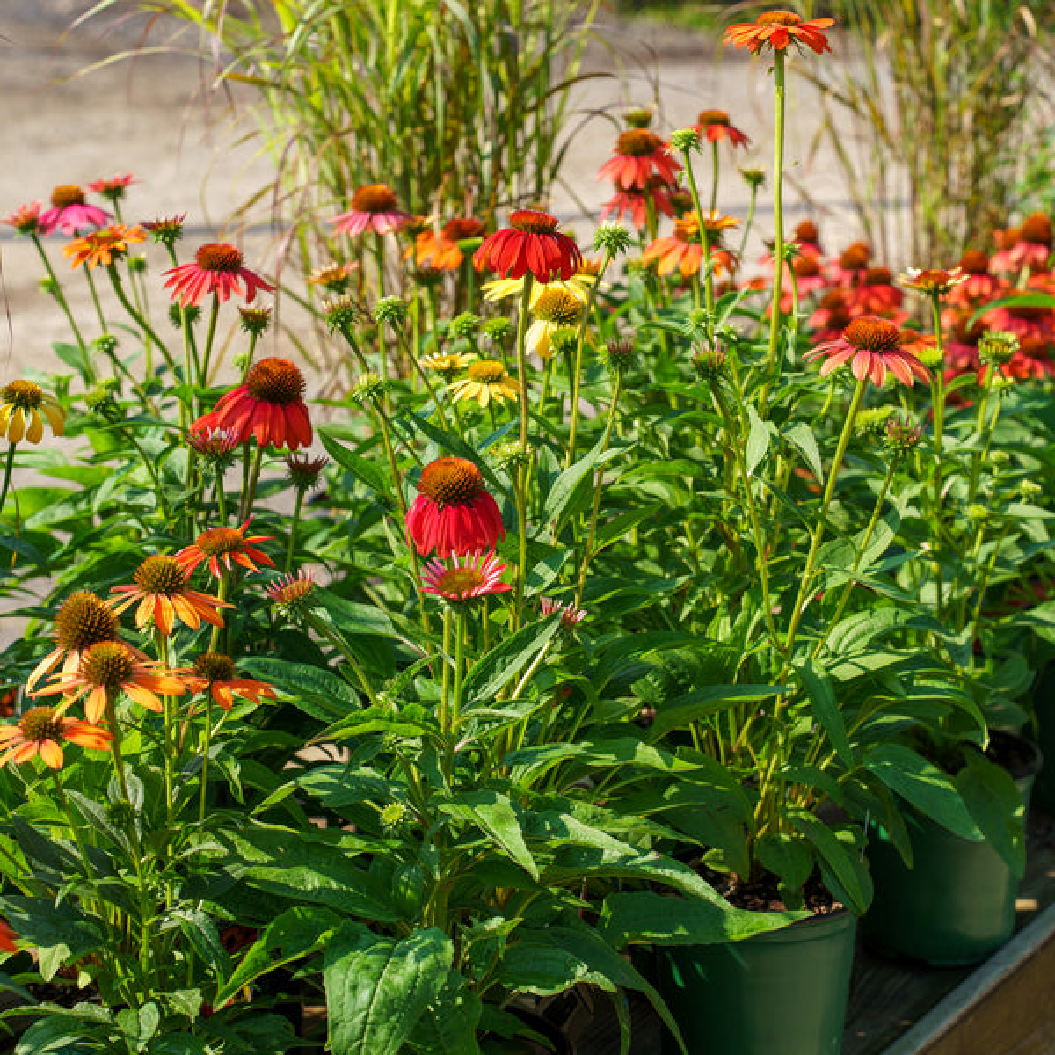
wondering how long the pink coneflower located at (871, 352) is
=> 0.3 ft.
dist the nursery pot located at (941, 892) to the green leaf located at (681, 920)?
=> 1.2 ft.
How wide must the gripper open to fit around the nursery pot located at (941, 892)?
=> 0.5 ft.
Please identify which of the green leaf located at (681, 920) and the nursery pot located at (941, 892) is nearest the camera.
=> The green leaf.
